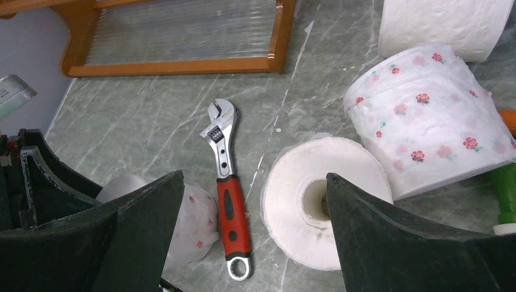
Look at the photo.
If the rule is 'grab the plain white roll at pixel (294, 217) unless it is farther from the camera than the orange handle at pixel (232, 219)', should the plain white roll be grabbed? yes
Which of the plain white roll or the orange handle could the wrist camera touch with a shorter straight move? the plain white roll
